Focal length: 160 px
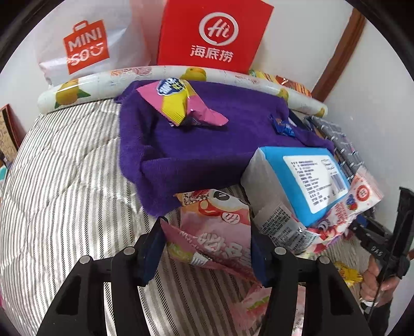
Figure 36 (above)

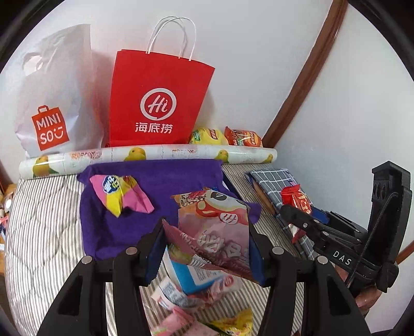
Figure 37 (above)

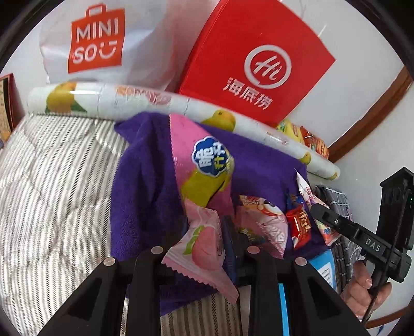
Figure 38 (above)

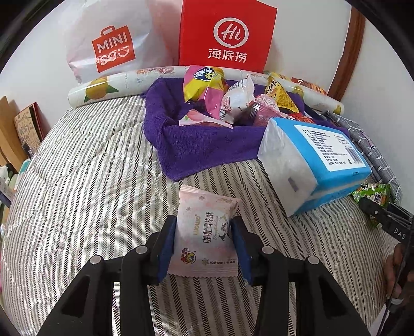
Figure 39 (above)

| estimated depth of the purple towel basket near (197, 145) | 15.0 cm |
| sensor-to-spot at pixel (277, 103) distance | 24.5 cm |
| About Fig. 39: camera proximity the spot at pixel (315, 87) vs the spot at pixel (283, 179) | The spot at pixel (283, 179) |
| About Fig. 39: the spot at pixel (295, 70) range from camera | 42.3 cm |
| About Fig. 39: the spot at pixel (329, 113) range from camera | 31.1 cm |
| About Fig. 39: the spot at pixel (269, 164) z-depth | 16.1 cm |
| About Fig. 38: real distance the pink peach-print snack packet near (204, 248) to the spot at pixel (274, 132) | 26.0 cm |
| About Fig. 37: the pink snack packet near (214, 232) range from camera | 9.1 cm |
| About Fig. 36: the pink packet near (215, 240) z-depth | 9.4 cm |
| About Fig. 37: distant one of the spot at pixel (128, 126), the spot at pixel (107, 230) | The spot at pixel (128, 126) |
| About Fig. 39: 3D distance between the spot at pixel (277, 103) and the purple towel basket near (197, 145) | 20.2 cm |
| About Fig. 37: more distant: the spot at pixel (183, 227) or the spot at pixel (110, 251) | The spot at pixel (110, 251) |
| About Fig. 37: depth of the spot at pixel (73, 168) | 26.4 cm |
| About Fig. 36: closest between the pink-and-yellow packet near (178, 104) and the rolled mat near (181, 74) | The pink-and-yellow packet |
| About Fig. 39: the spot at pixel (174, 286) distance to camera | 9.2 cm |
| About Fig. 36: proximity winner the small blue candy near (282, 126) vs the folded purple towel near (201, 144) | The folded purple towel |
